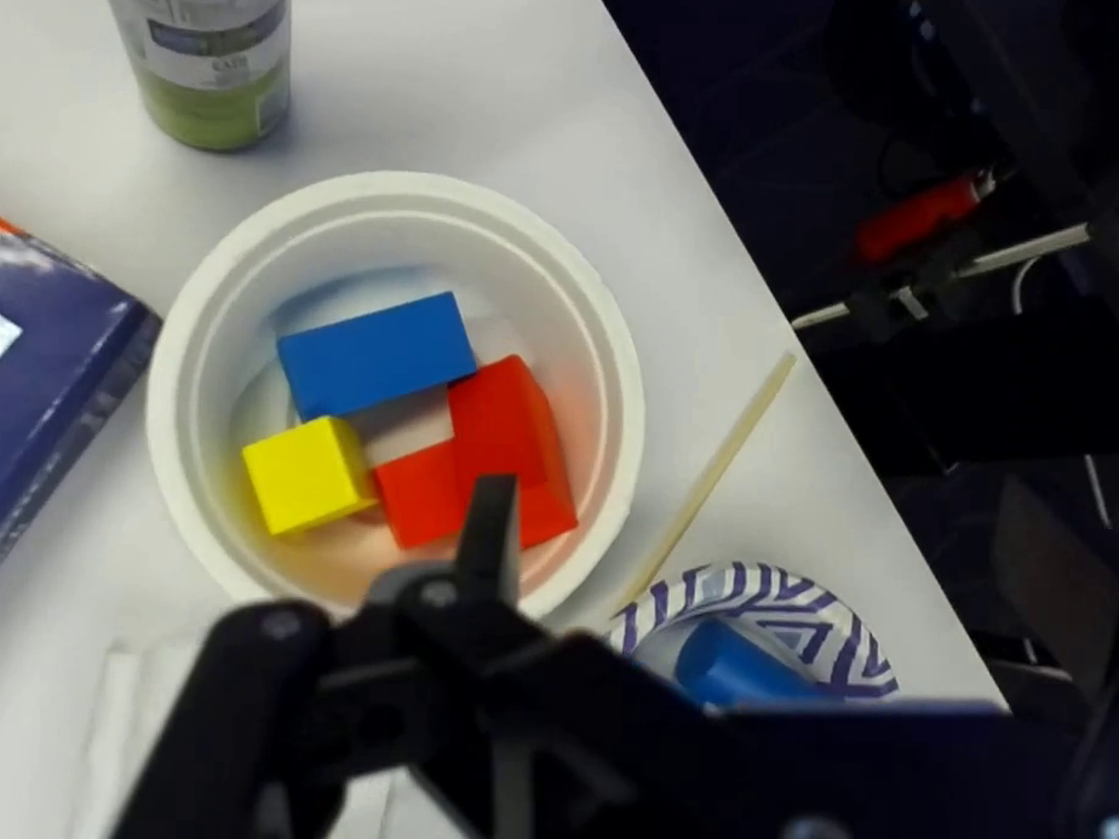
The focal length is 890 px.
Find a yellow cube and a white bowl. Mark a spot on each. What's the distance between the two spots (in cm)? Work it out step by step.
Yellow cube: at (298, 475), depth ≈ 28.2 cm
White bowl: at (174, 390), depth ≈ 26.4 cm
Difference in the image plane ≈ 4.1 cm
Depth difference = 28.2 - 26.4 = 1.8 cm
Total distance = √(difference in the image plane² + depth difference²) = √(4.1² + 1.8²) = 4.5 cm
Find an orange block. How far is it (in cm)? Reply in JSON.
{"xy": [418, 494], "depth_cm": 29.9}
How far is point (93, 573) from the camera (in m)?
0.30
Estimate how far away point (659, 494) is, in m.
0.37
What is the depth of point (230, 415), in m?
0.30
